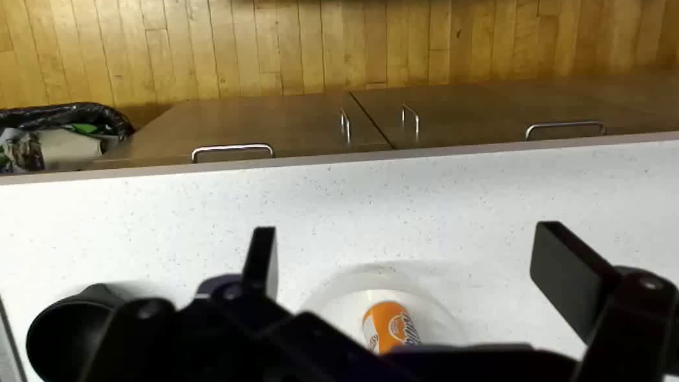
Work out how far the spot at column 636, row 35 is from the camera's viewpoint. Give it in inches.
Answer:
About 53.5 inches.
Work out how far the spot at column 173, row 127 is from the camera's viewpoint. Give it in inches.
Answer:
About 35.4 inches.
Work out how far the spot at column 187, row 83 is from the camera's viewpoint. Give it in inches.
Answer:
About 50.6 inches.
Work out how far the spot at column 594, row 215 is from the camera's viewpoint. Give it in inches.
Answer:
About 21.2 inches.
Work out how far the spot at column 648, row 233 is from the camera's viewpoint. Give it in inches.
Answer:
About 21.6 inches.
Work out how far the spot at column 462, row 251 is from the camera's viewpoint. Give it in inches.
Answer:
About 21.3 inches.
